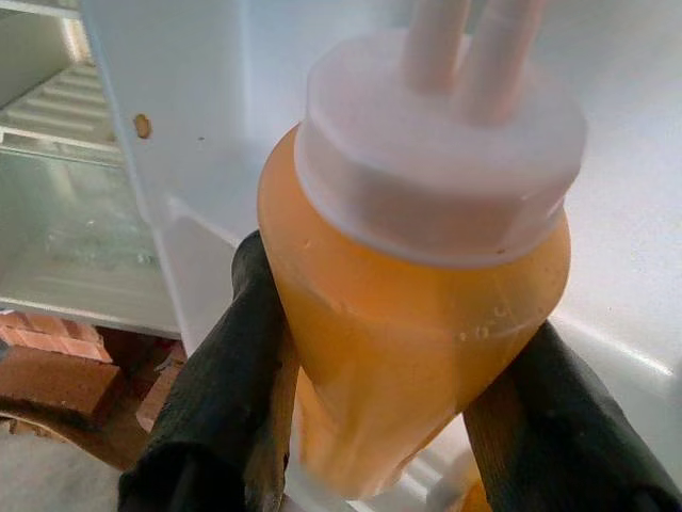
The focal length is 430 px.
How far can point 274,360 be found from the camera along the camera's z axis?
0.200ft

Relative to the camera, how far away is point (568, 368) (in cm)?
6.1

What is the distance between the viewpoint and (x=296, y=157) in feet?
0.205

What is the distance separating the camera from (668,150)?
134 mm

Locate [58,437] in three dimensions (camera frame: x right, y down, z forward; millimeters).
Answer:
(-478, 318, 727)

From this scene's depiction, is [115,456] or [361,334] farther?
[115,456]

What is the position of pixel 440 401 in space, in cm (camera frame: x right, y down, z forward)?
(1.6, 2.3, 6.5)

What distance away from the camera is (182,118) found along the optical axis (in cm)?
24.0

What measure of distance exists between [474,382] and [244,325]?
0.035m

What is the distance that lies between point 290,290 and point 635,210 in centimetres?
14.6

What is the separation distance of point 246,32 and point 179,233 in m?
0.130

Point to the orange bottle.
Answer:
[416, 310]

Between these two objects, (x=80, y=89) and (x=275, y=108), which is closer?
(x=275, y=108)

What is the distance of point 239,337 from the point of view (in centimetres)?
6.1

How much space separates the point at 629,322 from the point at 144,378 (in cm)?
82.5

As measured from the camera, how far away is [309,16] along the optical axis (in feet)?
0.632

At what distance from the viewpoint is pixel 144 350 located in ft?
2.763

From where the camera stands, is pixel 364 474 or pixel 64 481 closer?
pixel 364 474
